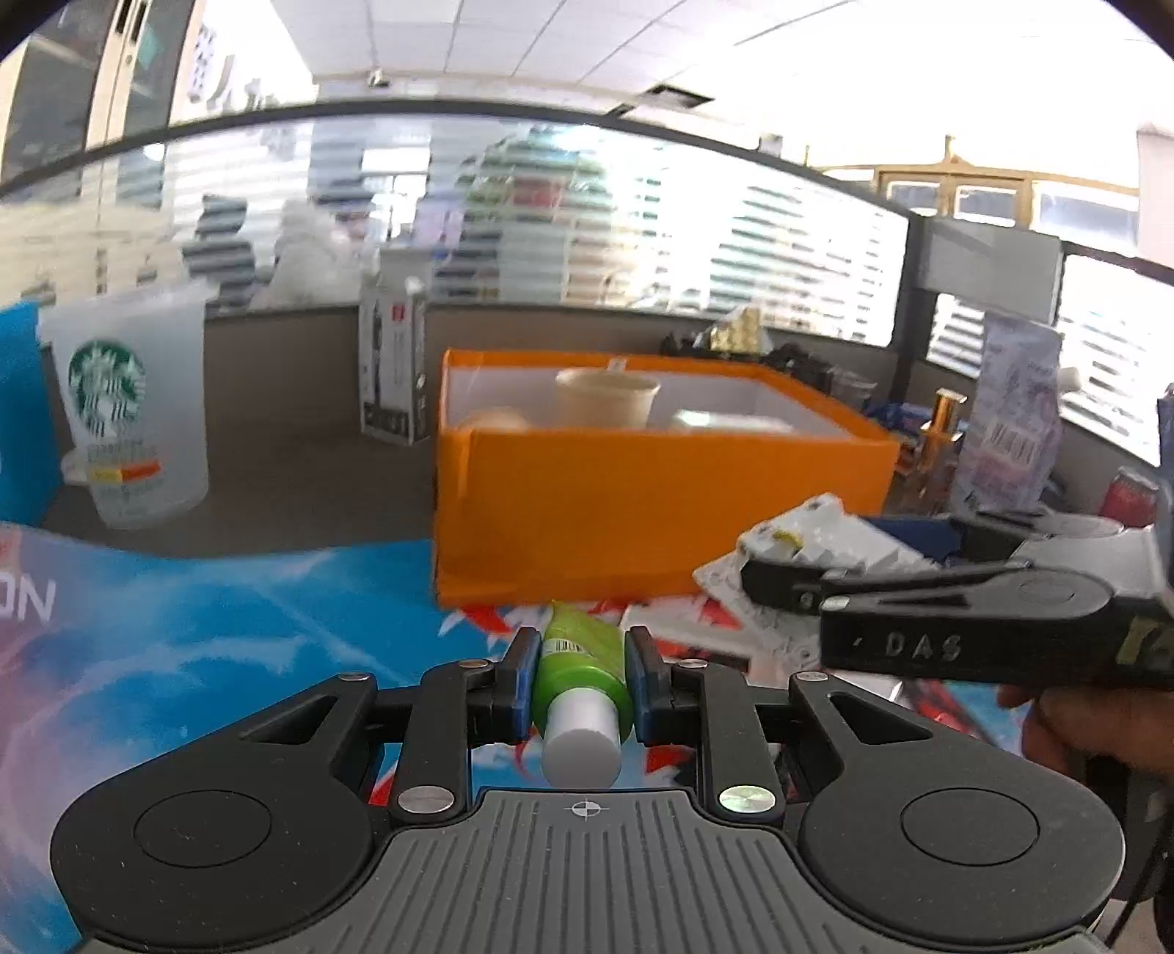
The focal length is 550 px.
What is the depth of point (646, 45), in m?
2.848
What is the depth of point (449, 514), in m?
0.261
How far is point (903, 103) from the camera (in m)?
2.782
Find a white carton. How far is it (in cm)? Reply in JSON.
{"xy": [393, 303], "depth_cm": 44.5}
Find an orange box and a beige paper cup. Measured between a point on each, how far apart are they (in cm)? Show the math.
Orange box: at (544, 514), depth: about 27.0 cm
Beige paper cup: at (593, 395), depth: about 36.7 cm
Difference in the image plane: about 8.3 cm
Depth difference = 36.7 - 27.0 = 9.7 cm
Straight-line distance = sqrt(difference in the image plane^2 + depth difference^2) = sqrt(8.3^2 + 9.7^2) = 12.8 cm
